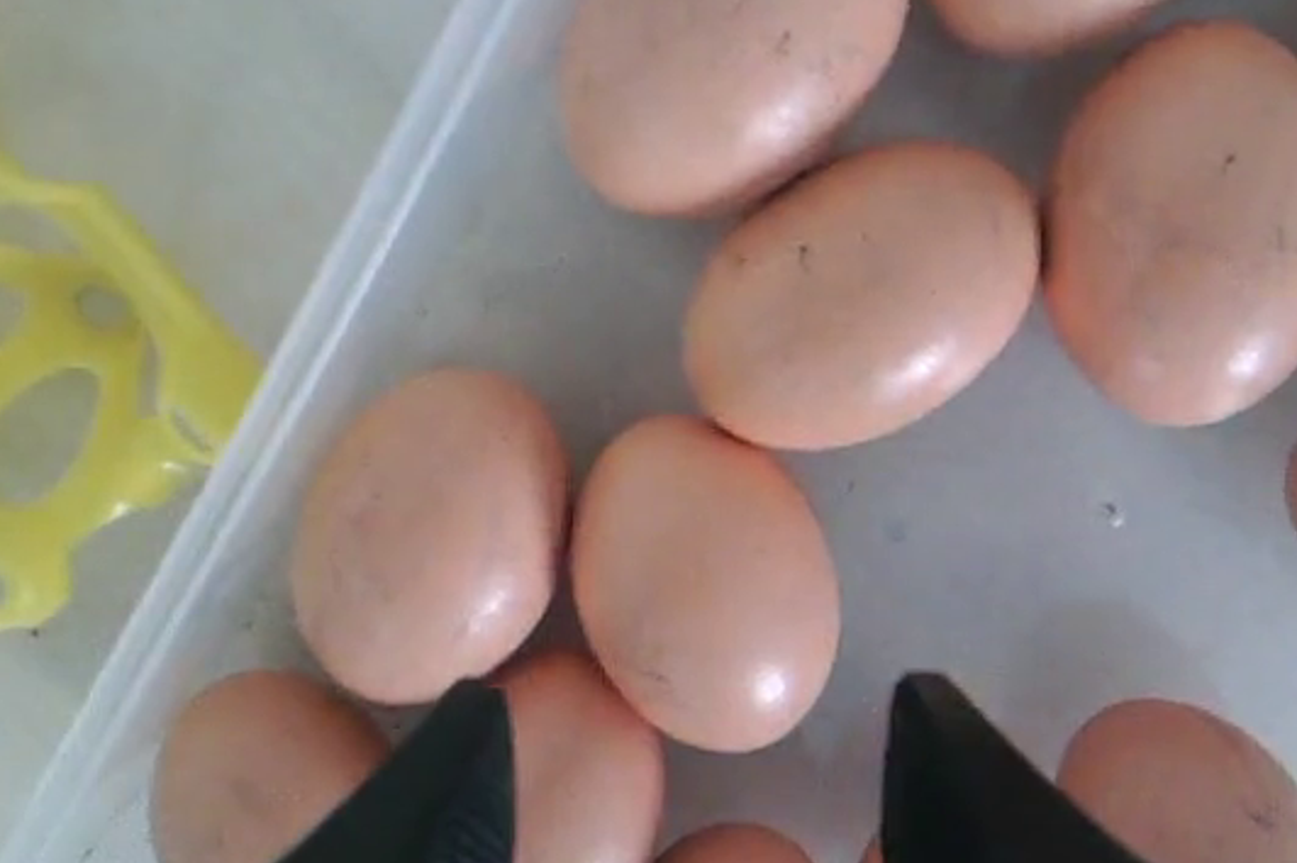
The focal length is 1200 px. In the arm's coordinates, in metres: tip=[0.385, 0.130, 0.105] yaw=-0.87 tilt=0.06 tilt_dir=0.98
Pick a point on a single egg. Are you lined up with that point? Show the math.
Single egg: at (705, 583)
Where the gripper would land: (706, 547)
Error right in the picture: about 0.000 m
Error up in the picture: about -0.006 m
Picture right, in the arm's axes = (cos(yaw), sin(yaw)) = (cos(-0.87), sin(-0.87)) = (0.645, -0.764)
Picture up, in the arm's axes = (-sin(yaw), cos(yaw)) = (0.764, 0.645)
Move = error right * picture right + error up * picture up = 0.000 * (0.645, -0.764) + (-0.006) * (0.764, 0.645) = (-0.005, -0.004) m
Goal = tip + move = (0.385, 0.130) + (-0.005, -0.004) = (0.380, 0.126) m
Length of the move = sqrt((-0.005)^2 + (-0.004)^2) = 0.006 m
Lined up (within 0.02 m)? 0.006 < 0.02, so yes
